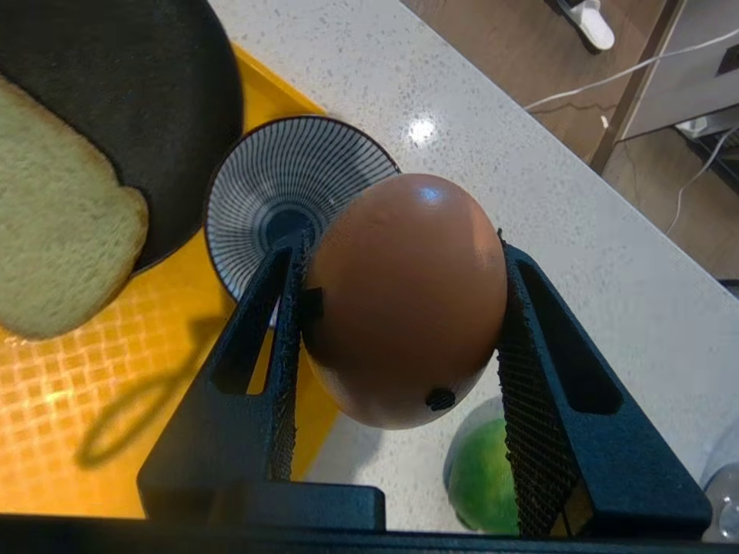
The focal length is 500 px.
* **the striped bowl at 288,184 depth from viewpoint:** 26.5 cm
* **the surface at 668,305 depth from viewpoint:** 43.4 cm
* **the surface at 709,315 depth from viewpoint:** 45.4 cm
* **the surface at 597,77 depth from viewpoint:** 149.6 cm
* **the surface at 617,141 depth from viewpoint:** 146.4 cm
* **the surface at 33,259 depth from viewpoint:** 22.6 cm
